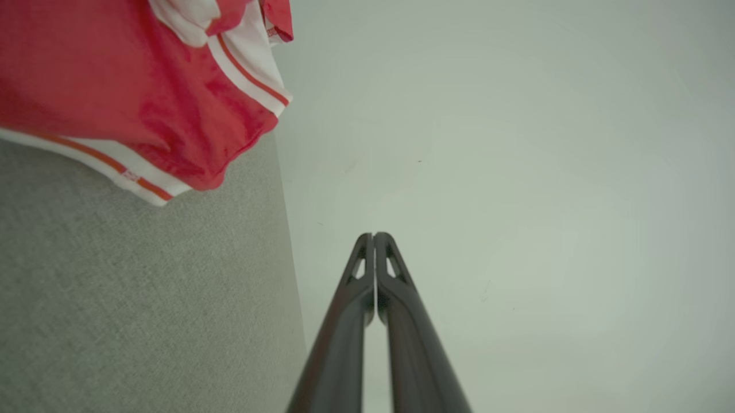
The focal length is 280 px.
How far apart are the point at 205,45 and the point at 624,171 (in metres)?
0.902

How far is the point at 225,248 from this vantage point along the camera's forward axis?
22.3cm

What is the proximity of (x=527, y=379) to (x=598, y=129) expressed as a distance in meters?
0.993

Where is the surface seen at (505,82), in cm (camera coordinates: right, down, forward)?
(28.9, -29.0, 58.4)

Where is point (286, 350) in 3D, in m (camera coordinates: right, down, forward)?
(-0.119, 0.188, 0.402)

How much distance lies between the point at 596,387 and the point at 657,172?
3.281 feet

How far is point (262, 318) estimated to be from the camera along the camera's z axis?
0.302 m

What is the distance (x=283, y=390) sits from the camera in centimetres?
37.8

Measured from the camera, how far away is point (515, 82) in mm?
584

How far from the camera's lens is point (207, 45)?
0.426ft

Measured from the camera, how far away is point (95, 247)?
0.388 feet

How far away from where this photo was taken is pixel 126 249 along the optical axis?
0.133 m

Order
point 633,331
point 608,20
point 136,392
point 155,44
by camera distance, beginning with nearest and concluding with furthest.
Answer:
1. point 155,44
2. point 136,392
3. point 608,20
4. point 633,331

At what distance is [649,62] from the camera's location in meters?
0.549

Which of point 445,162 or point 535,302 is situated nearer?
point 445,162

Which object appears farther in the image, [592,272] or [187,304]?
[592,272]

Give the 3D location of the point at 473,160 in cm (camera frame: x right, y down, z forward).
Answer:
(25.0, -14.3, 66.8)

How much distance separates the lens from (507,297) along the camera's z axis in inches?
35.03

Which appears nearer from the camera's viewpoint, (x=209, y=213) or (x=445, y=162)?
(x=209, y=213)

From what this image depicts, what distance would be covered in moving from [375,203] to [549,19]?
520 mm

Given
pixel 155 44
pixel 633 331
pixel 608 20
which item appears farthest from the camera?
pixel 633 331

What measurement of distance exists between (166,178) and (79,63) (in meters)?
0.053

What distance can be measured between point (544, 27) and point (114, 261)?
28.79 inches
